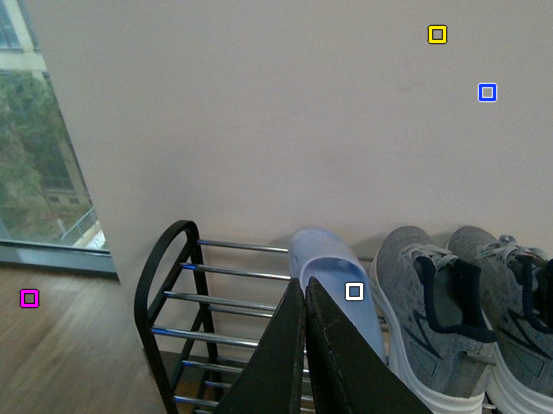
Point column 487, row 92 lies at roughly 16.9 inches from the camera.
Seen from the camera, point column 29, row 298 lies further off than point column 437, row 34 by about 42.5 inches.
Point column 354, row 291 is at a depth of 16.8 inches.
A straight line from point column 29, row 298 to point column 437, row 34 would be 69.4 inches long.
